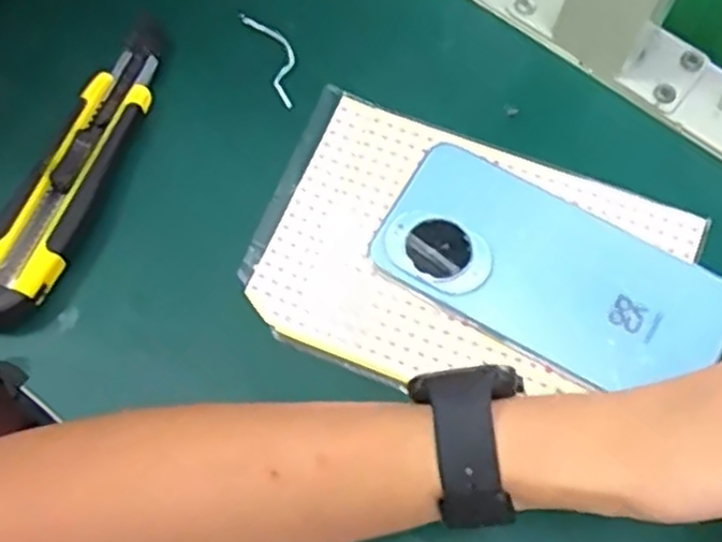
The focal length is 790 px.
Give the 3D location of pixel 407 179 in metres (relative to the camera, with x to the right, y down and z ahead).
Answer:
(0.022, -0.042, 0.394)

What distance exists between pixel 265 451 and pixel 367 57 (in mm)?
234

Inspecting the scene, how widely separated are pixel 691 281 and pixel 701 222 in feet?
0.113

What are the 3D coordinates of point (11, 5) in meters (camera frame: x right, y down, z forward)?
(-0.191, -0.141, 0.446)

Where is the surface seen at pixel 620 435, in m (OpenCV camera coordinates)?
(0.085, 0.054, 0.257)

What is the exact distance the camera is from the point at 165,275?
1.286ft

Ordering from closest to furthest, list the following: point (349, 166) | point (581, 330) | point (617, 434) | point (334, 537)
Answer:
point (617, 434) < point (334, 537) < point (581, 330) < point (349, 166)

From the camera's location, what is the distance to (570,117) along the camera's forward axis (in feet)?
1.363

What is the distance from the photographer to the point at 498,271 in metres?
0.366

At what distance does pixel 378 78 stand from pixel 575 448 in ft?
0.783

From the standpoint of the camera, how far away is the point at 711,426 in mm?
246

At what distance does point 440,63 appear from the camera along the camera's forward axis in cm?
42.9

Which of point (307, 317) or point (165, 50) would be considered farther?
point (165, 50)

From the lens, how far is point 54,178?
381 mm

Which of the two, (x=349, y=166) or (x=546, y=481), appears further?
(x=349, y=166)

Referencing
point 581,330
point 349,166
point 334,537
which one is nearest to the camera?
point 334,537

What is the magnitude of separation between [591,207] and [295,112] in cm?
15.5

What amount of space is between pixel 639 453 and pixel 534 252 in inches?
5.44

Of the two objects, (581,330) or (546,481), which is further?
(581,330)

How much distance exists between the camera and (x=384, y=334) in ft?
1.201

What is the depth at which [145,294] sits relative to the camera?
0.387m

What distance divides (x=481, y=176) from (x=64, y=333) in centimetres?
21.1

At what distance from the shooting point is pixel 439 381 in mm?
283
